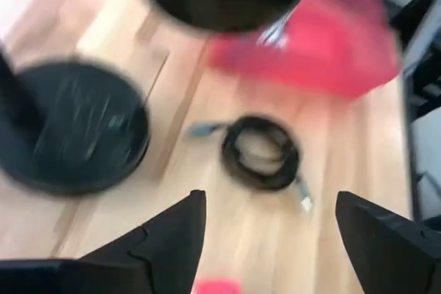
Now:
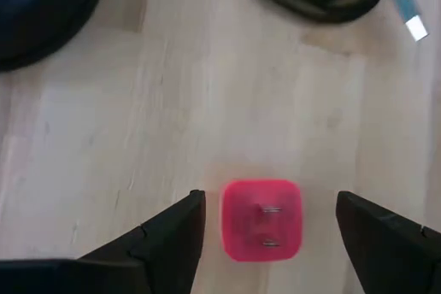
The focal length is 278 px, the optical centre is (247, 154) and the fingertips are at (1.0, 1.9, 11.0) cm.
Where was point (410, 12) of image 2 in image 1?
[304, 195]
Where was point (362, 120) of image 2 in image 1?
[277, 249]
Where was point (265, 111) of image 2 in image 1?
[224, 238]
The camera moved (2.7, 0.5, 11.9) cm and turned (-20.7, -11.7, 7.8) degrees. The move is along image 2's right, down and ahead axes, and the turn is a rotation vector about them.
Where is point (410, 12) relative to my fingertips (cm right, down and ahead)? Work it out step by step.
Match in image 1: (304, 195)
Lens distortion: small
Without the rotation = (304, 195) rotated by (20.7, 11.7, -7.8) degrees = (367, 79)
Disparity in y = 79 - 12 = 67 px
Pixels from centre = 79 - 154 = -75 px
Depth = (focal length * move down - pixels from centre * move ahead) / disparity = (278 * 0.5 - (-75) * 11.9) / 67 = (139 - (-892.5)) / 67 = 1031.5 / 67 = 15.4 cm
Right of the camera ~ 9.2 cm
Down from the camera ~ -8.0 cm
Offset = (right, down, depth) - fingertips = (9.2, -8.0, 15.4) - (1.0, 1.9, 11.0) = (8.2, -9.9, 4.4) cm
Would the fingertips close on that exact spot? no
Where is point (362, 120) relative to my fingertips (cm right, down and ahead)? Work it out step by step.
Match in image 1: (277, 249)
Lens distortion: small, but the parallax is too slight for a reliable depth
Depth by eye ~ 16.1 cm
Right of the camera = (x - centre x) * depth / focal length = (362 - 247) * 16.1 / 278 = 6.7 cm
Down from the camera = (y - centre y) * depth / focal length = (120 - 154) * 16.1 / 278 = -2.0 cm
Offset = (right, down, depth) - fingertips = (6.7, -2.0, 16.1) - (1.0, 1.9, 11.0) = (5.7, -3.9, 5.1) cm
Would the fingertips close on that exact spot? no
